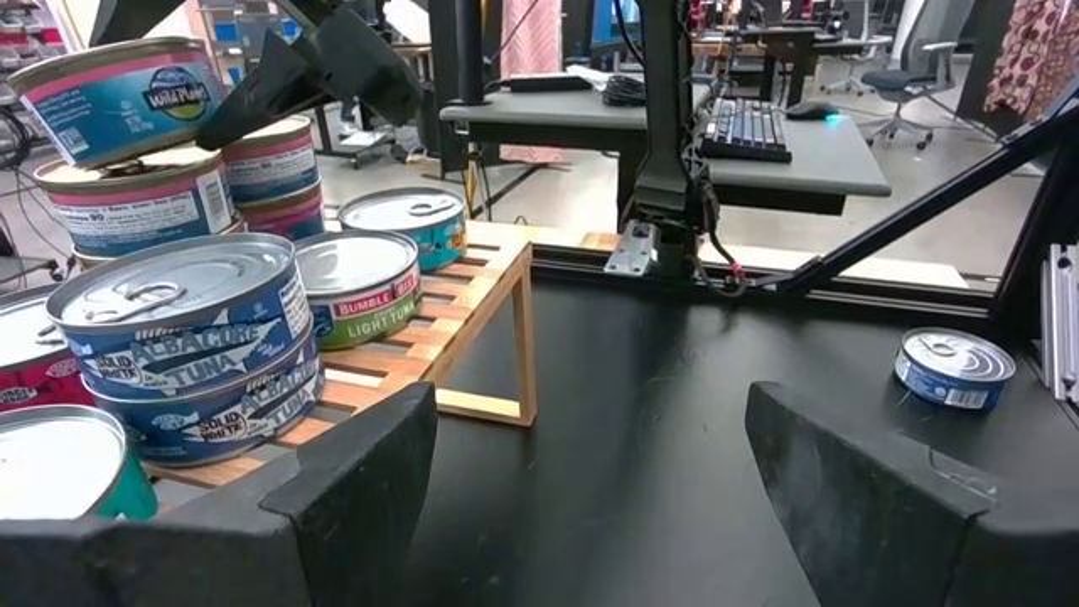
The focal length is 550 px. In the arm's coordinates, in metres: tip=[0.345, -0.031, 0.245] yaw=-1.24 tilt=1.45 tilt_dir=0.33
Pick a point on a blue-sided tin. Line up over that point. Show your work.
Blue-sided tin: pixel (181, 317)
Spot straight below the gripper: below the picture
Gap right in the picture ≈ -0.133 m
Gap up in the picture ≈ 0.073 m
Picture right, in the arm's axes = (cos(yaw), sin(yaw)) = (cos(-1.24), sin(-1.24)) = (0.325, -0.946)
Picture up, in the arm's axes = (-sin(yaw), cos(yaw)) = (0.946, 0.325)
Move = gap right · picture right + gap up · picture up = -0.133 · (0.325, -0.946) + 0.073 · (0.946, 0.325) = (0.026, 0.150) m
Target = tip + move = (0.345, -0.031) + (0.026, 0.150) = (0.371, 0.119) m
Length of the move = √(0.026² + 0.150²) = 0.152 m
Lined up to begin with (within 0.02 m)? 0.152 ≥ 0.02, so no
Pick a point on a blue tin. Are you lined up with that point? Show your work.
Blue tin: pixel (196, 429)
Spot straight below the gripper: below the picture
Gap right in the picture ≈ -0.140 m
Gap up in the picture ≈ 0.070 m
Picture right, in the arm's axes = (cos(yaw), sin(yaw)) = (cos(-1.24), sin(-1.24)) = (0.325, -0.946)
Picture up, in the arm's axes = (-sin(yaw), cos(yaw)) = (0.946, 0.325)
Move = gap right · picture right + gap up · picture up = -0.140 · (0.325, -0.946) + 0.070 · (0.946, 0.325) = (0.021, 0.155) m
Target = tip + move = (0.345, -0.031) + (0.021, 0.155) = (0.366, 0.124) m
Length of the move = √(0.021² + 0.155²) = 0.156 m
Lined up (within 0.02 m)? 0.156 ≥ 0.02, so no
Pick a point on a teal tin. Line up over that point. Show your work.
Teal tin: pixel (73, 474)
Spot straight below the gripper: below the picture
Gap right in the picture ≈ -0.154 m
Gap up in the picture ≈ 0.035 m
Picture right, in the arm's axes = (cos(yaw), sin(yaw)) = (cos(-1.24), sin(-1.24)) = (0.325, -0.946)
Picture up, in the arm's axes = (-sin(yaw), cos(yaw)) = (0.946, 0.325)
Move = gap right · picture right + gap up · picture up = -0.154 · (0.325, -0.946) + 0.035 · (0.946, 0.325) = (-0.017, 0.157) m
Target = tip + move = (0.345, -0.031) + (-0.017, 0.157) = (0.328, 0.126) m
Length of the move = √((-0.017)² + 0.157²) = 0.158 m
Lined up to begin with (within 0.02 m)? 0.158 ≥ 0.02, so no
